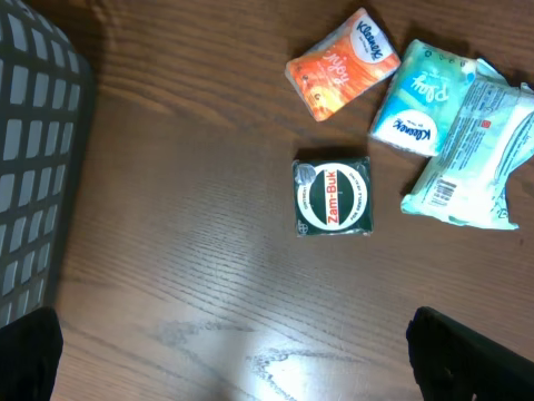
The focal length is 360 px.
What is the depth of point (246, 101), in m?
0.320
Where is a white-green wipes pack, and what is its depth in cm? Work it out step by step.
Position in the image: (508, 121)
Opposite edges: (454, 224), (527, 86)
Apparent size = sqrt((527 - 454)^2 + (224 - 86)^2) = 156 px
Physical size ≈ 11.0 cm
Depth = focal length * physical size / apparent size = 360 * 11.0 / 156 = 25.4 cm
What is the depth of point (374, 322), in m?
0.329
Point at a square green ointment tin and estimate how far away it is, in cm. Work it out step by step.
Position in the image: (333, 183)
Opposite edges: (295, 199), (371, 195)
Apparent size = sqrt((371 - 295)^2 + (199 - 195)^2) = 76 px
Physical size ≈ 6.0 cm
Depth = focal length * physical size / apparent size = 360 * 6.0 / 76 = 28.4 cm
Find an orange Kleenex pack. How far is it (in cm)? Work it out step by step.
Position in the image: (353, 60)
Opposite edges: (299, 93), (385, 35)
Apparent size = sqrt((385 - 299)^2 + (93 - 35)^2) = 104 px
Physical size ≈ 7.4 cm
Depth = focal length * physical size / apparent size = 360 * 7.4 / 104 = 25.6 cm
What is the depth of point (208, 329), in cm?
35.8
